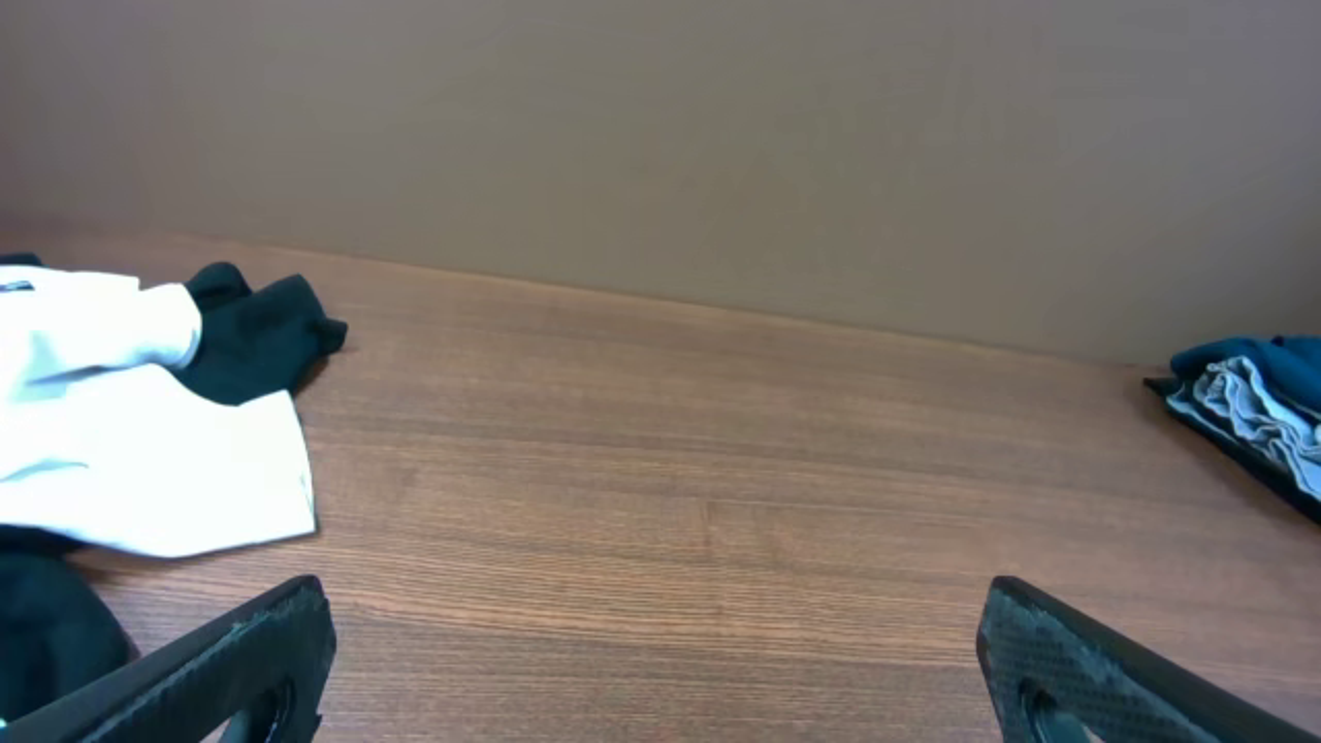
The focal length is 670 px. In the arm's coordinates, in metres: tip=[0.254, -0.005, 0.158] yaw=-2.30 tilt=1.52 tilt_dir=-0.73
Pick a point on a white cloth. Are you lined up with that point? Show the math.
White cloth: at (157, 473)
Going straight down, the gripper lands: below the picture
Offset right in the picture ≈ -0.216 m
Offset up in the picture ≈ 0.184 m
Picture right, in the arm's axes = (cos(yaw), sin(yaw)) = (cos(-2.30), sin(-2.30)) = (-0.666, -0.746)
Picture up, in the arm's axes = (-sin(yaw), cos(yaw)) = (0.746, -0.666)
Move = offset right * picture right + offset up * picture up = -0.216 * (-0.666, -0.746) + 0.184 * (0.746, -0.666) = (0.281, 0.039) m
New position = tip + move = (0.254, -0.005) + (0.281, 0.039) = (0.535, 0.034) m
Length of the move = sqrt(0.281^2 + 0.039^2) = 0.284 m
Lined up (within 0.02 m)? 0.284 >= 0.02, so no
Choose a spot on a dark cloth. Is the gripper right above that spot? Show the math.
Dark cloth: at (269, 329)
Going straight down, the gripper lands: below the picture
Offset right in the picture ≈ -0.233 m
Offset up in the picture ≈ 0.324 m
Picture right, in the arm's axes = (cos(yaw), sin(yaw)) = (cos(-2.30), sin(-2.30)) = (-0.666, -0.746)
Picture up, in the arm's axes = (-sin(yaw), cos(yaw)) = (0.746, -0.666)
Move = offset right * picture right + offset up * picture up = -0.233 * (-0.666, -0.746) + 0.324 * (0.746, -0.666) = (0.397, -0.042) m
New position = tip + move = (0.254, -0.005) + (0.397, -0.042) = (0.651, -0.047) m
Length of the move = sqrt(0.397^2 + (-0.042)^2) = 0.399 m
Lined up (within 0.02 m)? 0.399 >= 0.02, so no
